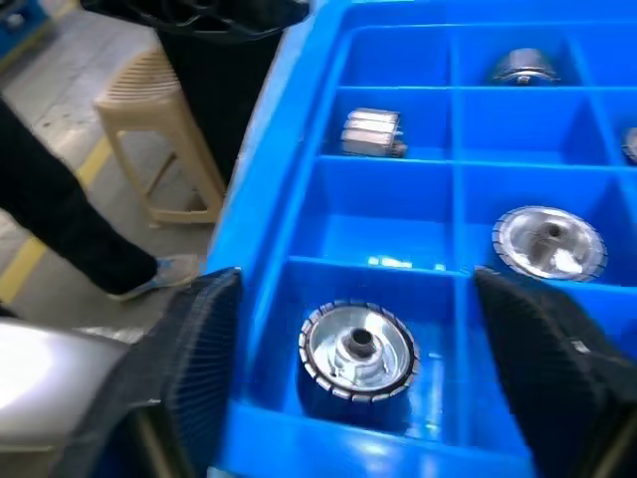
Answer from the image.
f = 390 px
Of the roller at 356,351 and the surface at 294,178, nearest the camera position is the roller at 356,351.
In the real scene, the surface at 459,208 and the roller at 356,351 are separated by six centimetres, point to point.
A string stretched from the surface at 519,462 to the surface at 238,358 would measure seven centimetres.
For the surface at 519,462 versus the surface at 252,162, the deeper object is the surface at 252,162.
Measured from the camera, the surface at 331,311 is eleven centimetres away.
From the lens, the surface at 238,358 is about ten centimetres away.
In this image, the depth of the surface at 459,208 is roughly thirteen centimetres.
